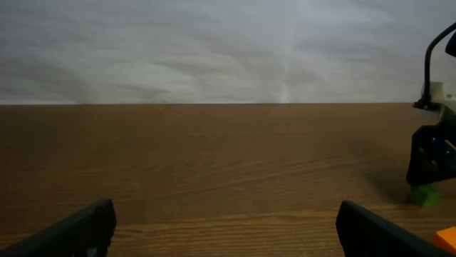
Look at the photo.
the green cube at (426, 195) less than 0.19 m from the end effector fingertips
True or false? false
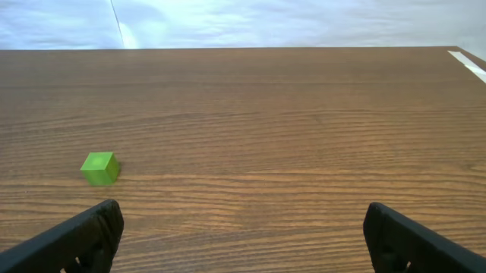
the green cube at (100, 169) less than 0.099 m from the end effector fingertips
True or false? false
